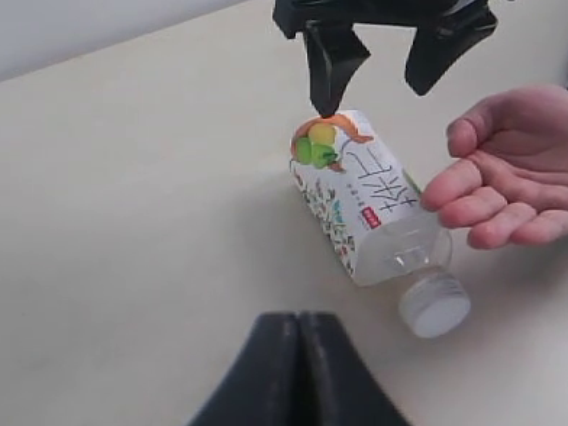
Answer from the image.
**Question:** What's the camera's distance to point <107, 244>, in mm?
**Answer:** 495

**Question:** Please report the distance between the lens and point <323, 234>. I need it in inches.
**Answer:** 20.1

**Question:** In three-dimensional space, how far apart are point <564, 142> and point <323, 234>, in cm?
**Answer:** 17.8

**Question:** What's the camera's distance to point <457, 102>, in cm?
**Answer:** 62.8

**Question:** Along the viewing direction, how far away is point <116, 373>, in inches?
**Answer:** 16.8

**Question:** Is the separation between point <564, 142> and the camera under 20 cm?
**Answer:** no

